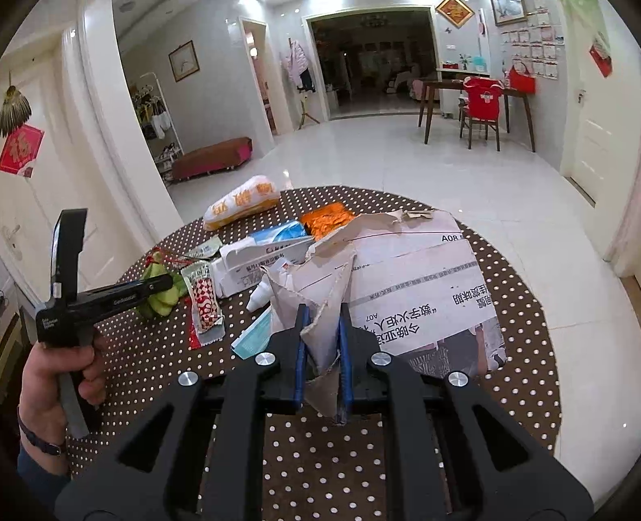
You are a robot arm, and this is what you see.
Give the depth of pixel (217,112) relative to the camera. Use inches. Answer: Approximately 109.4 inches.
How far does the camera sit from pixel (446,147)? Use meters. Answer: Approximately 2.283 meters.
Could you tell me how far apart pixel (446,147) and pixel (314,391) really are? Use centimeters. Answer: Approximately 287.8 centimeters.
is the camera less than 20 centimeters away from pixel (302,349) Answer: Yes.
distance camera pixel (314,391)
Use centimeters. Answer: Approximately 10.4 centimeters.
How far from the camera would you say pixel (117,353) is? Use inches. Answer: Approximately 8.1 inches.
